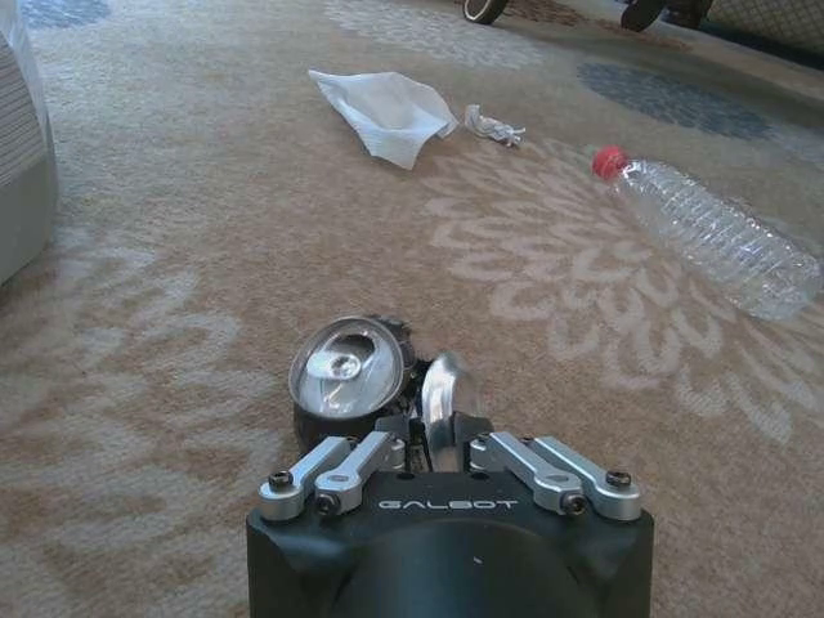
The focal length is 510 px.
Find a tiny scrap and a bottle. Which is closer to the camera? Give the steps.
Tiny scrap: pixel (496, 125), depth ≈ 59.8 cm
Bottle: pixel (711, 231), depth ≈ 42.5 cm
Comparison: 42.5 < 59.8
Closer: bottle
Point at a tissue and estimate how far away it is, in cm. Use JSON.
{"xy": [384, 115], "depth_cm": 53.4}
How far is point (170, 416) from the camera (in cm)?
24.0
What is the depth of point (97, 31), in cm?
64.1
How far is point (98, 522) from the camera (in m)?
0.198
